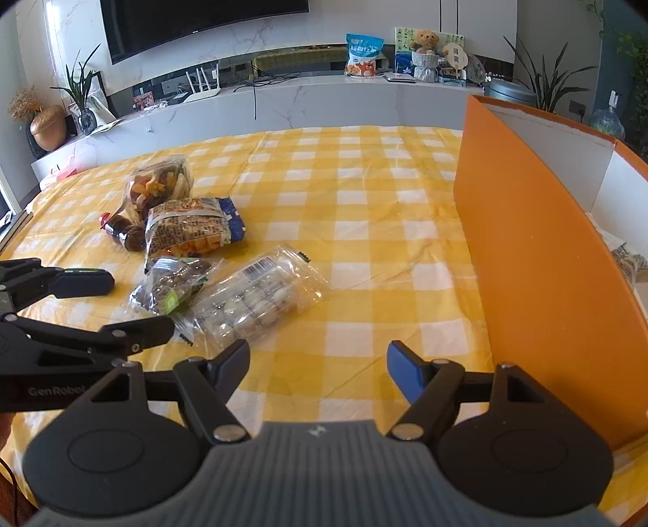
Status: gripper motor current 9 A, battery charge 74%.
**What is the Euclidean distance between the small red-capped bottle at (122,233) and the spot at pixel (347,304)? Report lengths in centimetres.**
~23.6 cm

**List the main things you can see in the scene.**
Packets, a bottle, a big open box, a checked tablecloth, plants, a teddy bear, a TV and gripper jaws

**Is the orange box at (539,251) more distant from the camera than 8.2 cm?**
yes

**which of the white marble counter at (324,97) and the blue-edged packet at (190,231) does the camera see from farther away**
the white marble counter

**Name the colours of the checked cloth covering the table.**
Yellow and white

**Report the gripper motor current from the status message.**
The gripper motor current is 9 A.

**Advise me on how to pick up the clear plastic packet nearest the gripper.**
Grip it gently so the thin plastic doesn't tear or get crushed.

